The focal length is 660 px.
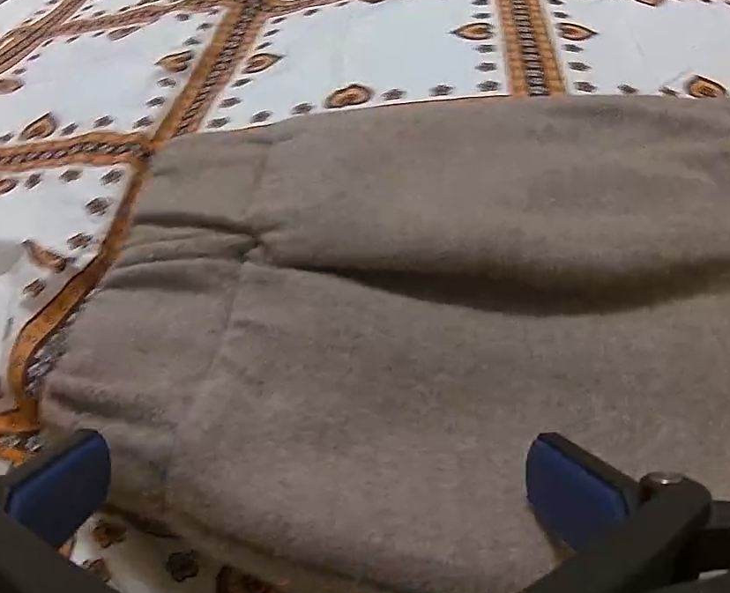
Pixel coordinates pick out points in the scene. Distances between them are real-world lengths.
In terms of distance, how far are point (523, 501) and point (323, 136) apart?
0.149 m

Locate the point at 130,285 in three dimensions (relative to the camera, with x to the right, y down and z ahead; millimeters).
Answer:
(-72, -3, 196)

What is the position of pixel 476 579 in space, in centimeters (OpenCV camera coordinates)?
(2.5, 6.2, 13.4)

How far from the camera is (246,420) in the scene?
15.9cm

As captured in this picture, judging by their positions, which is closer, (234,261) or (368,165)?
(234,261)

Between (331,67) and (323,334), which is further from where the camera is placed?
(331,67)

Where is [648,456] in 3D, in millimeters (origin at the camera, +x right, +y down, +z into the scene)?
(81, 46, 172)

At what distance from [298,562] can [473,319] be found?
9.1cm

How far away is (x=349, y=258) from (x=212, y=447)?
0.073 m

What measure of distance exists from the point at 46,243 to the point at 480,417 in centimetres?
21.5

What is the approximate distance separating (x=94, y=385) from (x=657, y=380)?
0.164 metres

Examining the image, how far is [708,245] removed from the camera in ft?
0.687

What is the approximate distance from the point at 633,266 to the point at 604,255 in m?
0.011

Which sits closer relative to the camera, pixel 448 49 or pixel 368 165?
pixel 368 165

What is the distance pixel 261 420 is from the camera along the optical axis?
16.0cm

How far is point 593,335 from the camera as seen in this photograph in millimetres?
199

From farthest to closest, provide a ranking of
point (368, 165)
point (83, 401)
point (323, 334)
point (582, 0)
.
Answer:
1. point (582, 0)
2. point (368, 165)
3. point (323, 334)
4. point (83, 401)

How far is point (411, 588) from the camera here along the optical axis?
5.23 inches

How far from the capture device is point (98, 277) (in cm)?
27.4

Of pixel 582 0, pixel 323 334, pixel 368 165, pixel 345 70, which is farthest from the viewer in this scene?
pixel 582 0

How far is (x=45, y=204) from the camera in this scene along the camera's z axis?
0.303 metres

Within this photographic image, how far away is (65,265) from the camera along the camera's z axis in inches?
10.44

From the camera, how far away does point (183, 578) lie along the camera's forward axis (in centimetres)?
17.6
